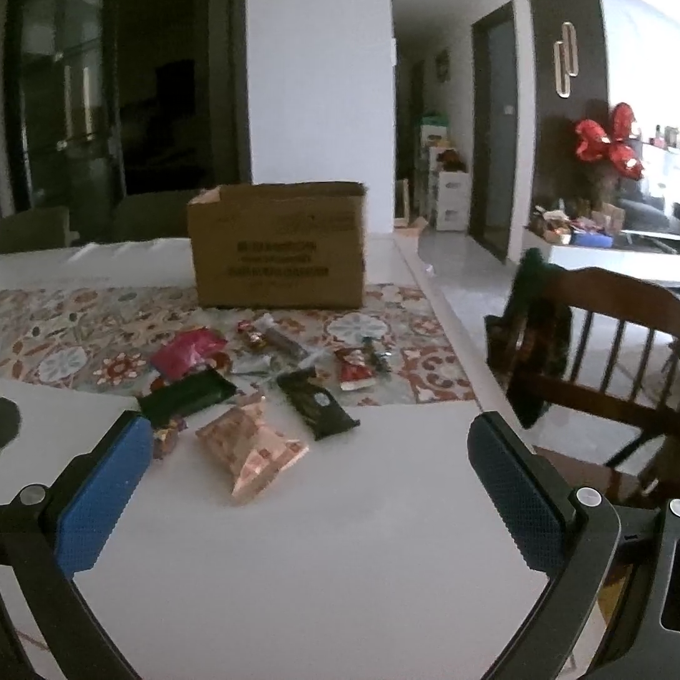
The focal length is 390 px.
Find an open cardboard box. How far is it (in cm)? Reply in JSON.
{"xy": [281, 256], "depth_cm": 49.2}
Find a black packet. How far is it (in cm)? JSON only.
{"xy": [318, 408], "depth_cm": 32.7}
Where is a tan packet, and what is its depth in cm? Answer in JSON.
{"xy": [252, 452], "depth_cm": 25.6}
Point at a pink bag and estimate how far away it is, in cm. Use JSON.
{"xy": [187, 352], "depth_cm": 39.9}
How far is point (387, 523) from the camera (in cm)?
22.8
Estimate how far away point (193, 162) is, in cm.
173.3
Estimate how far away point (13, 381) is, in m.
0.364
